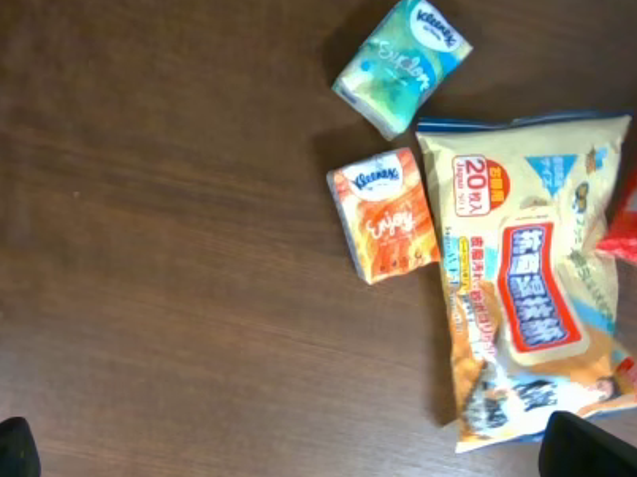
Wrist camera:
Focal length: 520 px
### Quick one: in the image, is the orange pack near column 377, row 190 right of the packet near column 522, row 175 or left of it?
Left

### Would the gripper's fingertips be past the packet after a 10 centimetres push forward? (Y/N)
N

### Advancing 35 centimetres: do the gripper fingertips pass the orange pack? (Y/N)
Y

